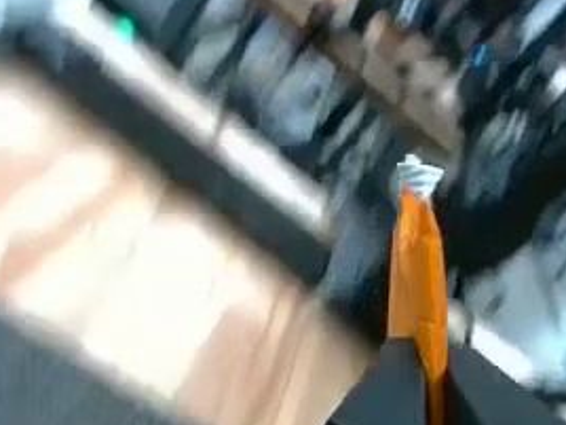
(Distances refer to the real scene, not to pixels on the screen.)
line length pixel (197, 115) to pixel (368, 1) ... 121.0 cm
Euclidean distance pixel (467, 225) to pixel (112, 204) ... 26.4 cm
depth of pixel (286, 326) ... 52.4 cm
distance from pixel (22, 368) to pixel (379, 282) ... 32.5 cm
viewer distance to pixel (197, 115) ... 69.5 cm
